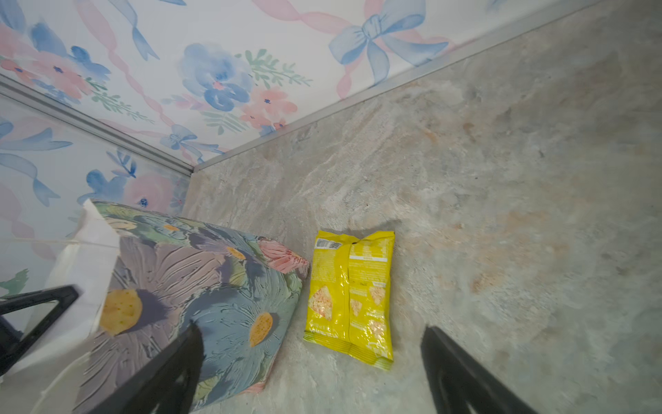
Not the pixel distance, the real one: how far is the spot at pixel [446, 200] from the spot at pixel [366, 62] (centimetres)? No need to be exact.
26 centimeters

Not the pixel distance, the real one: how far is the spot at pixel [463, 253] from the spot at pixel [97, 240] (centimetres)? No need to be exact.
42 centimeters

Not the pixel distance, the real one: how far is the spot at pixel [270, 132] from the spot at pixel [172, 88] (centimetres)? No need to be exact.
22 centimeters

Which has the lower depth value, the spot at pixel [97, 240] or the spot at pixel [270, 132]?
the spot at pixel [97, 240]

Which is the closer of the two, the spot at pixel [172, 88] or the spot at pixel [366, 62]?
the spot at pixel [366, 62]

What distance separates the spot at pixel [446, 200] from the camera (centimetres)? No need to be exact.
29 centimeters

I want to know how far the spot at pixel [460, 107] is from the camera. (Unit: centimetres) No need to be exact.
31 centimeters

